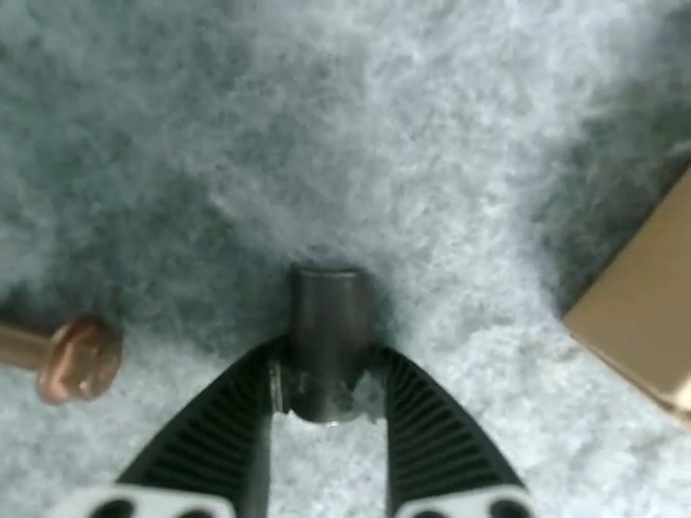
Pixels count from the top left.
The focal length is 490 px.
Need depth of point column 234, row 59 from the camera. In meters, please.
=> about 0.101 meters
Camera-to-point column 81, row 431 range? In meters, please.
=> about 0.116 meters
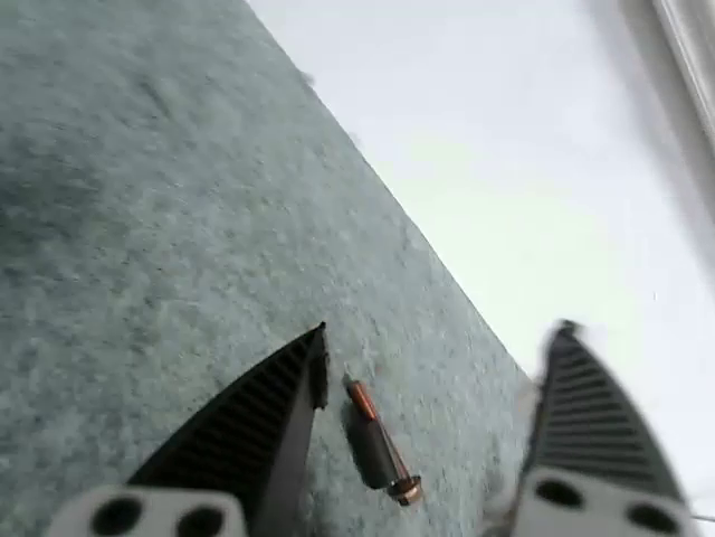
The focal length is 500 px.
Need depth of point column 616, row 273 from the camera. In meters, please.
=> about 0.472 meters
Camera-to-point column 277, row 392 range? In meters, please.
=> about 0.107 meters
